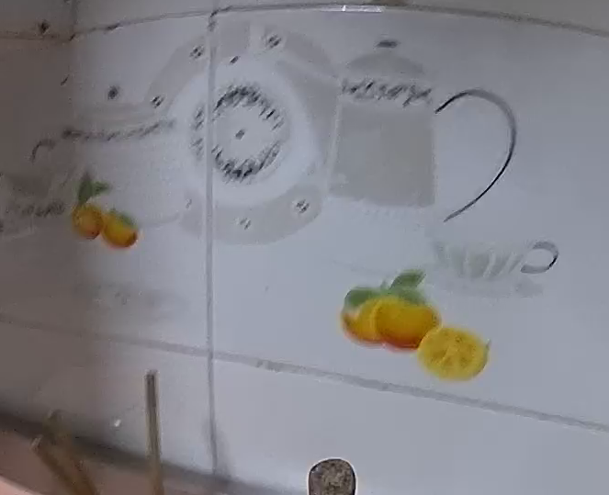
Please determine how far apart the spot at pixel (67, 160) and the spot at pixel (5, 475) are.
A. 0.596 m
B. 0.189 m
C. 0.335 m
C. 0.335 m
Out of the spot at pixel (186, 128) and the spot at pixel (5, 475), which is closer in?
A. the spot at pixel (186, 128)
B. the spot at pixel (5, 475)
A. the spot at pixel (186, 128)
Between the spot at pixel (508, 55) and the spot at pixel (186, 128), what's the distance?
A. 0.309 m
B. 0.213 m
B. 0.213 m
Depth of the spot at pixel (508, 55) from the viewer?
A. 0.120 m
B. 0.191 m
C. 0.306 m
C. 0.306 m
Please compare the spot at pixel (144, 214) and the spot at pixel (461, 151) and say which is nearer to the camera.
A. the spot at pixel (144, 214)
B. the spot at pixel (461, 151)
B. the spot at pixel (461, 151)
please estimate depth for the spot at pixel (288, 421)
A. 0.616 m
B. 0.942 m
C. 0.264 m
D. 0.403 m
D. 0.403 m
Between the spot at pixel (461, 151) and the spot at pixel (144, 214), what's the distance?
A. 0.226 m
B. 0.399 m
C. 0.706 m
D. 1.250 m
A. 0.226 m
